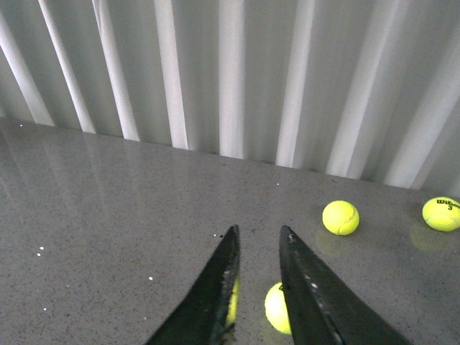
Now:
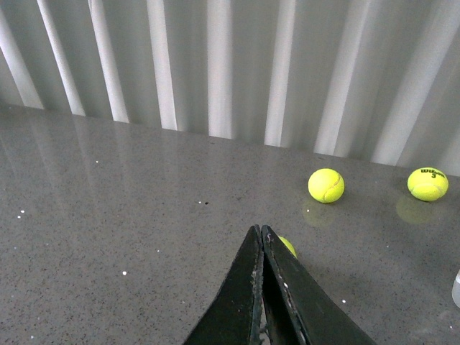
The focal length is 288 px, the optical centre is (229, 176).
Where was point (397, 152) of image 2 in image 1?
[411, 175]
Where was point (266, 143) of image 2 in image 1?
[278, 163]
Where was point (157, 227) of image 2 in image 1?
[174, 265]
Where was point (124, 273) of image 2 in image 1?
[145, 319]
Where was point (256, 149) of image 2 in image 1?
[268, 171]
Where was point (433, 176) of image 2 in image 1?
[450, 208]
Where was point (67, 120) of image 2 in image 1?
[78, 139]
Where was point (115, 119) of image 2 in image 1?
[125, 137]
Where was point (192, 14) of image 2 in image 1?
[204, 39]
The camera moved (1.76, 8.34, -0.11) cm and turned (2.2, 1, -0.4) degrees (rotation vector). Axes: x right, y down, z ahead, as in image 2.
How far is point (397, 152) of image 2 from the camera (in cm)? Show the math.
Match in image 1: (411, 175)
Lens distortion: small
Corrected for the turn = (411, 175) rotated by (-2.2, -1, 0.4) degrees = (404, 187)
Shift in y = 187 - 152 = 35 px
Pixels from centre = 187 - 176 = 11 px
Depth = (focal length * move down - pixels from centre * move ahead) / shift = (288 * 8.34 - 11 * (-0.11)) / 35 = (2401.92 - (-1.21)) / 35 = 2403.13 / 35 = 68.7 cm
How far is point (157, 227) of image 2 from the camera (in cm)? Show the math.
Match in image 1: (174, 265)
Lens distortion: small
Corrected for the turn = (174, 265) rotated by (-2.2, -1, 0.4) degrees = (167, 277)
Shift in y = 277 - 227 = 50 px
Pixels from centre = 277 - 176 = 101 px
Depth = (focal length * move down - pixels from centre * move ahead) / shift = (288 * 8.34 - 101 * (-0.11)) / 50 = (2401.92 - (-11.11)) / 50 = 2413.03 / 50 = 48.3 cm
